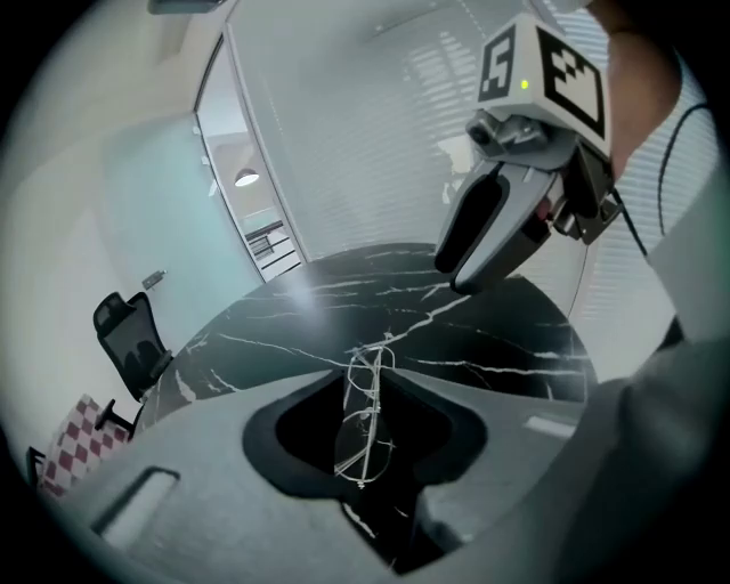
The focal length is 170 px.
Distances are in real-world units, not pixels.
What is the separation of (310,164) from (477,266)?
28.23 inches

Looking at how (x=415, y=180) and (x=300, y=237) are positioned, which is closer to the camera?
(x=415, y=180)

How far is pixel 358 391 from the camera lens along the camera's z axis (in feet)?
0.50

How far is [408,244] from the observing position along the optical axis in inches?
18.61

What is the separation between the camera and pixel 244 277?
142.3 cm

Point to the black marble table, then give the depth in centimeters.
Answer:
(491,343), 14.9 centimeters

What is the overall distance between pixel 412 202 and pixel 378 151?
0.19m

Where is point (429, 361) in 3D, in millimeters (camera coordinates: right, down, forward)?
(64, 72, 159)

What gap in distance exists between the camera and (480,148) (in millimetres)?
108

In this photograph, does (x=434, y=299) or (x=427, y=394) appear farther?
(x=434, y=299)

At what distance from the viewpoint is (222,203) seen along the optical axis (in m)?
1.20

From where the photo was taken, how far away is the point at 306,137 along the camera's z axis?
50.4cm

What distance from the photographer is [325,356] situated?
0.21 metres

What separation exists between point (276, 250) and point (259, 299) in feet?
5.87

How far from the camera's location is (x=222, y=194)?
118.6 centimetres

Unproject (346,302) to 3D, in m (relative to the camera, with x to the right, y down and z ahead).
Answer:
(-0.034, 0.024, 0.303)

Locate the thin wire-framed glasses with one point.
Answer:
[365, 416]

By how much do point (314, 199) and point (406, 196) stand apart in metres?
0.39

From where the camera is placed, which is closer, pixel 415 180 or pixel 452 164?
pixel 452 164
